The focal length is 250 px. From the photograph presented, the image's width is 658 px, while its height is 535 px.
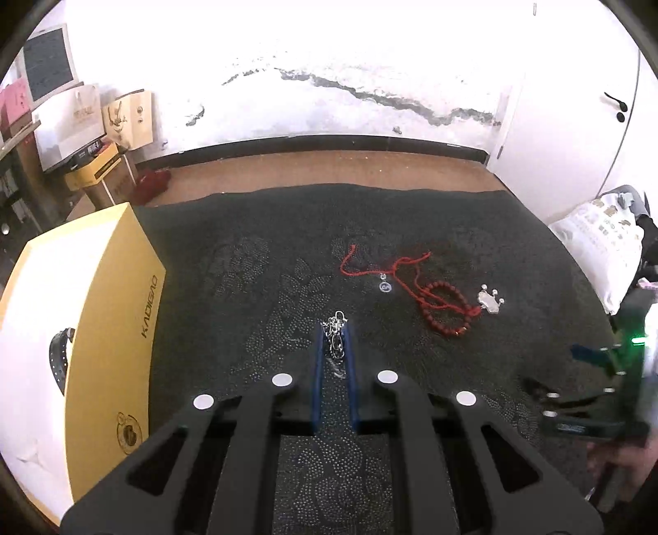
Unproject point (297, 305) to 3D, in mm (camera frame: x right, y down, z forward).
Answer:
(-32, 39, 248)

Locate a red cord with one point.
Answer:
(376, 273)

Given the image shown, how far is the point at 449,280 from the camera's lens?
276 millimetres

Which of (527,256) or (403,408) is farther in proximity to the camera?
(527,256)

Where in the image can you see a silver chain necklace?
(336,342)

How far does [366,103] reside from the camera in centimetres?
122.6

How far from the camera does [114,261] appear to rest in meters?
0.156

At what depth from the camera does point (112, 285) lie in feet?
0.497

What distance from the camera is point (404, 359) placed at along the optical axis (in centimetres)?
21.5

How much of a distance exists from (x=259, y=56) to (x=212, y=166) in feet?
2.304

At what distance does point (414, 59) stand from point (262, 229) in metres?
1.425

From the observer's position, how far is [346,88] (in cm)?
114.7

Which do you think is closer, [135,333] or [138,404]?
[138,404]

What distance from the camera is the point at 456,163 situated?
58.06 inches

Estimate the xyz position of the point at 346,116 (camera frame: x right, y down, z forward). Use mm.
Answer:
(93, -870, 1281)

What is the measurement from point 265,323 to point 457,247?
262 millimetres

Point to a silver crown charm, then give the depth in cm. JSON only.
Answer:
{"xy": [490, 303], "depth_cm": 25.4}

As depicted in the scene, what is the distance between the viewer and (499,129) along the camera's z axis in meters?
1.275

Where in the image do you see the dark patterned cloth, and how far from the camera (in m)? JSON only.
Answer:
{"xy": [247, 288], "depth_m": 0.258}

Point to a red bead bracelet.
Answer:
[446,309]

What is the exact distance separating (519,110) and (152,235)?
1890mm

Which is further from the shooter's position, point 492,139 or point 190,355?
point 492,139
